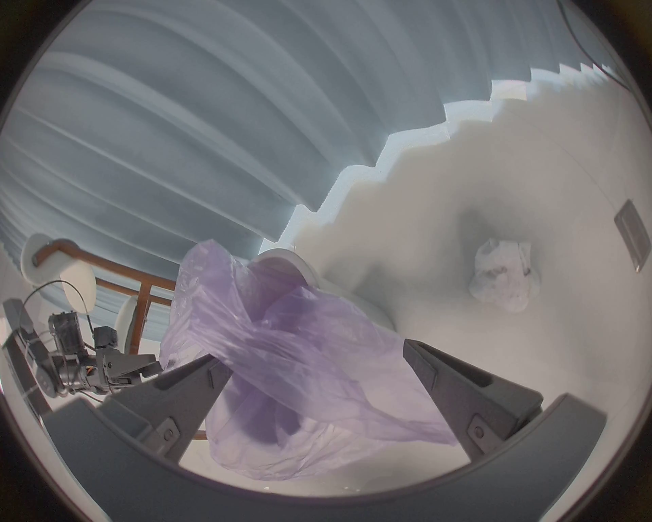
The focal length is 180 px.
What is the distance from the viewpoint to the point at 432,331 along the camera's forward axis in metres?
0.26

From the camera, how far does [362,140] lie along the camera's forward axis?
0.39 metres

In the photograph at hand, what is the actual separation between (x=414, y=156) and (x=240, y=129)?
1.388 feet

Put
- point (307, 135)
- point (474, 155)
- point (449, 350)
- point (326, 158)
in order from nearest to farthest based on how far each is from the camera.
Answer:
point (449, 350) < point (474, 155) < point (307, 135) < point (326, 158)

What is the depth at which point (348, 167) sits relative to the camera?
0.50 m

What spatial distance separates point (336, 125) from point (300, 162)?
13.1cm

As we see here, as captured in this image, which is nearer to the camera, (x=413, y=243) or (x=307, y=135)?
(x=413, y=243)

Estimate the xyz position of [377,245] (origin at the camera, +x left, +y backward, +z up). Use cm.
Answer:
(-12.0, -39.0, 3.6)

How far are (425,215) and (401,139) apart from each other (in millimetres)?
266

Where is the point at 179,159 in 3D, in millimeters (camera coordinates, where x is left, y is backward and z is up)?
(373, -331, 258)

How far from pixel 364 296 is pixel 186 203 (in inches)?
23.12

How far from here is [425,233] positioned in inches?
12.93

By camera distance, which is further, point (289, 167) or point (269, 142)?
point (289, 167)

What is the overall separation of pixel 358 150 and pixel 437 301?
401 millimetres

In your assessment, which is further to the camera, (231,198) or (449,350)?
(231,198)

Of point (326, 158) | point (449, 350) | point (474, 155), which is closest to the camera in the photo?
point (449, 350)

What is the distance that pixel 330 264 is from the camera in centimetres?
46.2

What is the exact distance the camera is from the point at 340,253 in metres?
0.45

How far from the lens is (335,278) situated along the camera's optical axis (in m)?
0.44

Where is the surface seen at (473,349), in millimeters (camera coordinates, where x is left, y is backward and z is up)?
(-235, -208, -140)

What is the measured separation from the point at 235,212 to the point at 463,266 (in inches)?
22.79

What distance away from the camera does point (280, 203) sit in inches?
21.74

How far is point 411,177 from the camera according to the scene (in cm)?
38.0
